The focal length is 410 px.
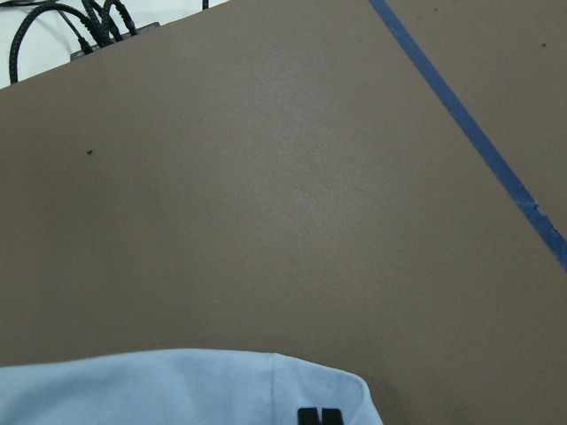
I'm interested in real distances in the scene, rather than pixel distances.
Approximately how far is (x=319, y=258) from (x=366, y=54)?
0.479ft

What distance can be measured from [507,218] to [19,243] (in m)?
0.275

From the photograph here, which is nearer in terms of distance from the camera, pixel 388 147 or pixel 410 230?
pixel 410 230

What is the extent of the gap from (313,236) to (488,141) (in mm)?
120

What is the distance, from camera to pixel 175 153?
25.4cm

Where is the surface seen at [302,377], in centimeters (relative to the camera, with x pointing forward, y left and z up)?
(18.6, -0.8, -7.6)

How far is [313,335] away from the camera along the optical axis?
205mm

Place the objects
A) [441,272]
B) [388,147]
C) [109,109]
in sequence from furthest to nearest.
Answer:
[109,109] → [388,147] → [441,272]

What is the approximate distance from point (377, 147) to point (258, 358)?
0.453 ft

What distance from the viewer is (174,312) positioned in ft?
0.699

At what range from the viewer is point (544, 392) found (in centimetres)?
18.9

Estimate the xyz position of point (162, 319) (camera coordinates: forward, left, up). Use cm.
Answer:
(21.2, 6.3, -5.6)

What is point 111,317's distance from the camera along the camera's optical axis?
215 mm

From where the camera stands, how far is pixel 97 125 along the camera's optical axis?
266 mm

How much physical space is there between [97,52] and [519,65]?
286mm

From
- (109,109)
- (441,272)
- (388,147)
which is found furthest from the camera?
(109,109)

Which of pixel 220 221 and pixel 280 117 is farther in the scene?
pixel 280 117

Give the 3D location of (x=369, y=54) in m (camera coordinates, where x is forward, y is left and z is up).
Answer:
(0.274, -0.057, 0.105)

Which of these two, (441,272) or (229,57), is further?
(229,57)

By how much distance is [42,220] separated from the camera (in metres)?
0.240

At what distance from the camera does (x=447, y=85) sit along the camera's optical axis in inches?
10.24

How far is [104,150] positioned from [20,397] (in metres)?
0.143

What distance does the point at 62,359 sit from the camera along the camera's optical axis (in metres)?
0.208
